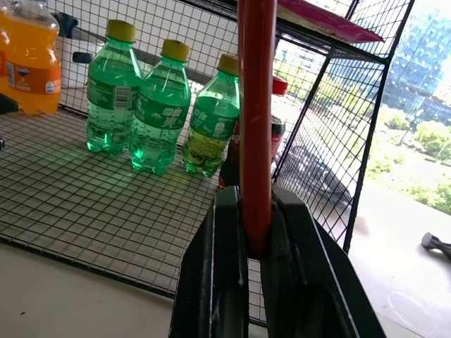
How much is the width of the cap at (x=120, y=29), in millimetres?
Approximately 20 millimetres

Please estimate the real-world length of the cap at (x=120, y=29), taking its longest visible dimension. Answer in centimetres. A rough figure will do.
Approximately 3 centimetres

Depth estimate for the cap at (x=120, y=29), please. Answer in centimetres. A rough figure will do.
Approximately 30 centimetres

